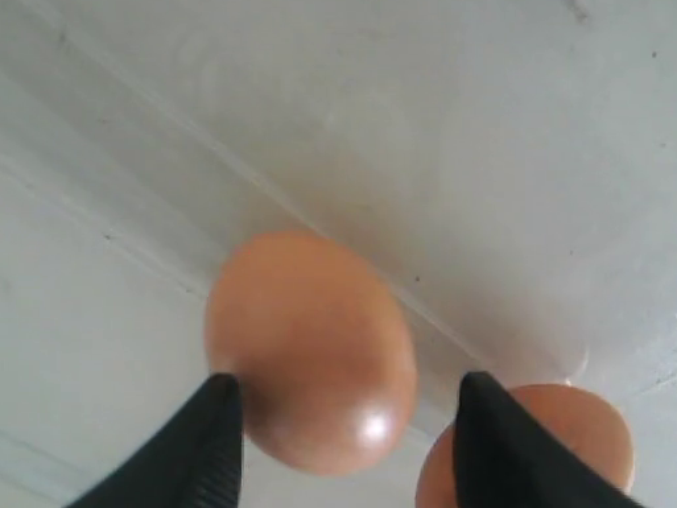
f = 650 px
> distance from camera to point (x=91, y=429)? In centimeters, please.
19.9 centimeters.
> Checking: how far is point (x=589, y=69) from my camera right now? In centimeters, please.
12.8 centimeters.
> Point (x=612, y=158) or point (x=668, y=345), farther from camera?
Point (x=668, y=345).
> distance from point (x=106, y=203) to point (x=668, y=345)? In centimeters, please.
14.6 centimeters.
